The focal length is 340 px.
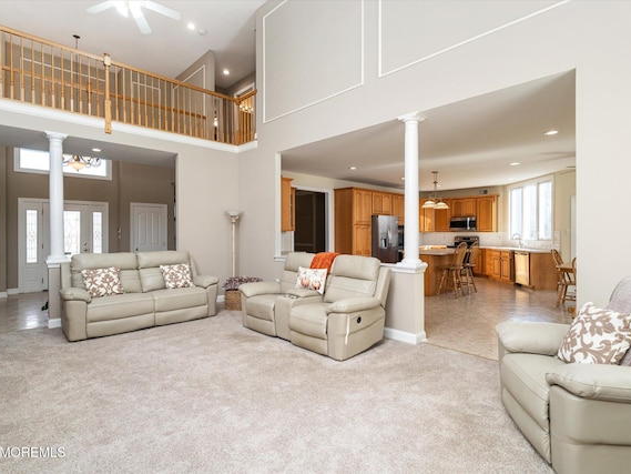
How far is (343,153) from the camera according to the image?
19.1 ft

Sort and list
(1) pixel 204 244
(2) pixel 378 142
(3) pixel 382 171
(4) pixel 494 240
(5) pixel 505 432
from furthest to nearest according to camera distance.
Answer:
(4) pixel 494 240
(3) pixel 382 171
(1) pixel 204 244
(2) pixel 378 142
(5) pixel 505 432

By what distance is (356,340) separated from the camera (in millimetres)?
3491

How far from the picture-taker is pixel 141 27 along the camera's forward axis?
470 centimetres

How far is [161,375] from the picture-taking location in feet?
9.95

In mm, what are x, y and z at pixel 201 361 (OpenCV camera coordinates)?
(-1132, 1230, 3378)

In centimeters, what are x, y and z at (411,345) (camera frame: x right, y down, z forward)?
(108, 122, 389)

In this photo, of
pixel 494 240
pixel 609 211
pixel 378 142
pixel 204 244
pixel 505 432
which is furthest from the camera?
pixel 494 240

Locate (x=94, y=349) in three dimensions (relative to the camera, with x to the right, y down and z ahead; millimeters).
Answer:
(-2445, 1240, 3757)

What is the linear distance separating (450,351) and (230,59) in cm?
743

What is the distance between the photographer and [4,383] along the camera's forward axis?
286 cm

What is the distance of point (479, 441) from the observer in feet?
6.83

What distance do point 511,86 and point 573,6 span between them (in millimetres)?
700

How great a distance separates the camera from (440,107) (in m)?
3.72

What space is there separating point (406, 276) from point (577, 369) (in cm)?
240

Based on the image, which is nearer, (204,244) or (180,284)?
(180,284)

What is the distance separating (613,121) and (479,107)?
123 cm

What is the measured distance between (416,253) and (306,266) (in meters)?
1.49

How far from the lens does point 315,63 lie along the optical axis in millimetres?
5032

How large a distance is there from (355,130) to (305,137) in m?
0.96

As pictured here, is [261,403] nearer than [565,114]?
Yes

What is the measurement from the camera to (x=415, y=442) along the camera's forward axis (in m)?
2.07

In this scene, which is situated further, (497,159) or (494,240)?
(494,240)
